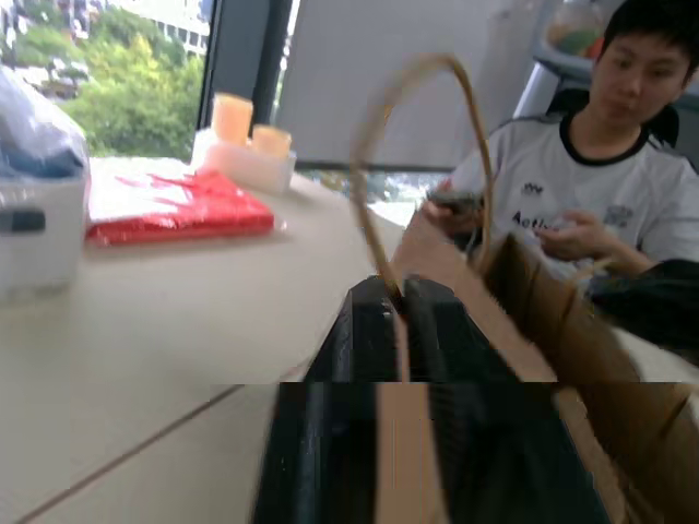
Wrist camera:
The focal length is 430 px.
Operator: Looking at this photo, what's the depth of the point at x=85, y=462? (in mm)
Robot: ~220 mm.
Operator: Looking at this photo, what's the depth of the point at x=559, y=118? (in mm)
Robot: ~893 mm.
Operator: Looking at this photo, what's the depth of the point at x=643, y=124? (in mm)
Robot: ~861 mm.
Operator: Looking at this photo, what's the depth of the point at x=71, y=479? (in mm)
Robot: ~210 mm.
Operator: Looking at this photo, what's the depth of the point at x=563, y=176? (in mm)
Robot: ~875 mm.
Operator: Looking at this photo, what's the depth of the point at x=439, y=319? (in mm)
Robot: ~75 mm.
